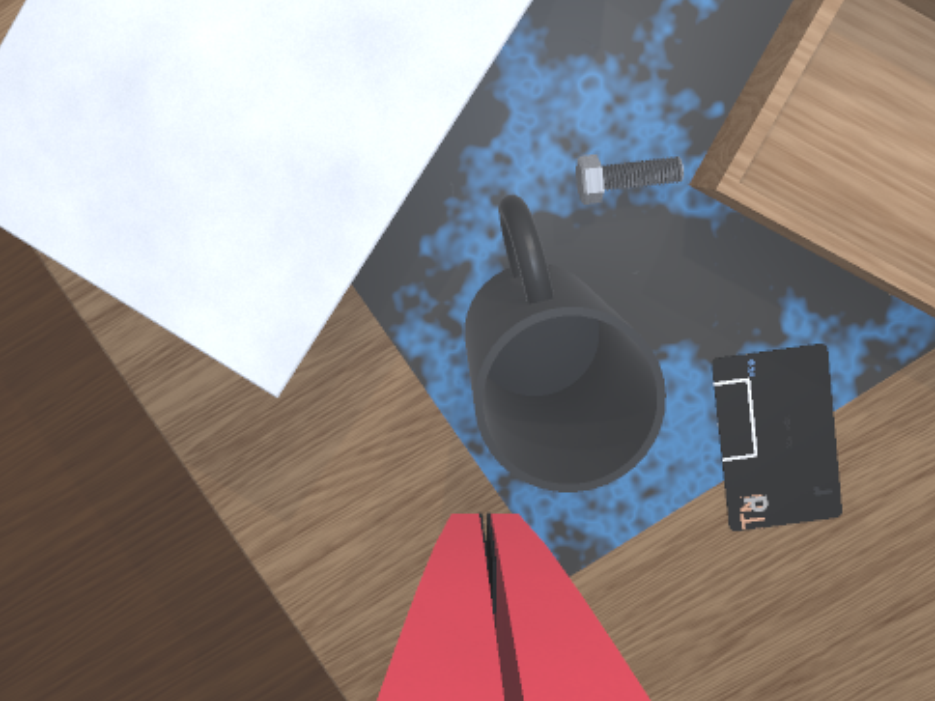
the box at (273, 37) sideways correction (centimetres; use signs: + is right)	-6.4
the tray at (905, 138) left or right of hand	right
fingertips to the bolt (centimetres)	22.0
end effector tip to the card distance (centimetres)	26.3
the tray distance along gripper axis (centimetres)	21.0
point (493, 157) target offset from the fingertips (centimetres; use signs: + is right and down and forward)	(1.5, -6.9, 21.3)
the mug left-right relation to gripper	right
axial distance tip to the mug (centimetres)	20.4
